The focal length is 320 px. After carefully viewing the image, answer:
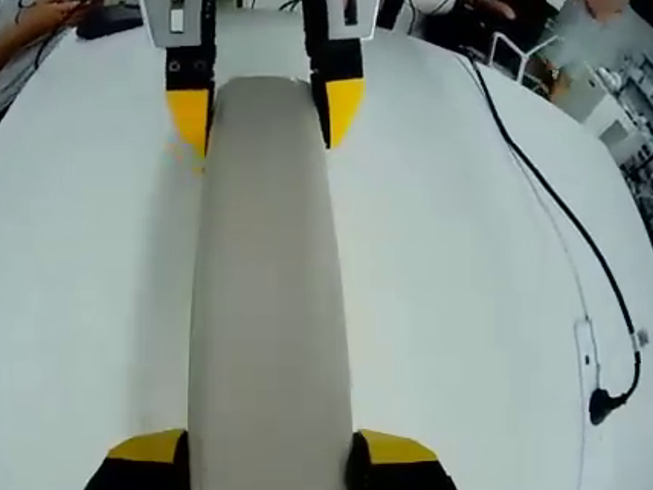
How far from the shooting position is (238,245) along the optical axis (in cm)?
11.2

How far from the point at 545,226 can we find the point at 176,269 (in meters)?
0.346

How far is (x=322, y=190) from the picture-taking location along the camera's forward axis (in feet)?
0.436

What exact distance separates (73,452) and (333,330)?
0.153m

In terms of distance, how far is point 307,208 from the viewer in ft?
0.408

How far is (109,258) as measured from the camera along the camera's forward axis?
15.7cm

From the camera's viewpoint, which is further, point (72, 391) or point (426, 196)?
point (426, 196)

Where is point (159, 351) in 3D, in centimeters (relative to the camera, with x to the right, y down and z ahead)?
(-8.6, 5.4, 14.3)

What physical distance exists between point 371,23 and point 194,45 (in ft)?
0.277

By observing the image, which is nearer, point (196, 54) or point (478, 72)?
point (196, 54)

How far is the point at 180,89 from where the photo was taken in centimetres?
13.1

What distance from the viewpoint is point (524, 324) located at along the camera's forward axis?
0.724 ft

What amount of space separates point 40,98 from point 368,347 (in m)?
0.372

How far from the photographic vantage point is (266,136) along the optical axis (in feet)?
0.459

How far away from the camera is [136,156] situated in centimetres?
19.4

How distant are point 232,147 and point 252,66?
0.191 meters

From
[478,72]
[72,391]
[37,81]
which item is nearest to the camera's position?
[72,391]

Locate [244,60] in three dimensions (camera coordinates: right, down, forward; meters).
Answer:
(-0.072, -0.186, 0.275)

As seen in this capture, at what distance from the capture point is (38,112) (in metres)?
0.193

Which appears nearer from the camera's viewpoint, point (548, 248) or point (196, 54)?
point (196, 54)

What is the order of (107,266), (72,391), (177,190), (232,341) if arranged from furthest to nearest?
1. (177,190)
2. (107,266)
3. (72,391)
4. (232,341)

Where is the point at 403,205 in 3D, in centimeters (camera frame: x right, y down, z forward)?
(5.7, -3.0, 23.2)

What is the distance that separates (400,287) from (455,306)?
45 millimetres
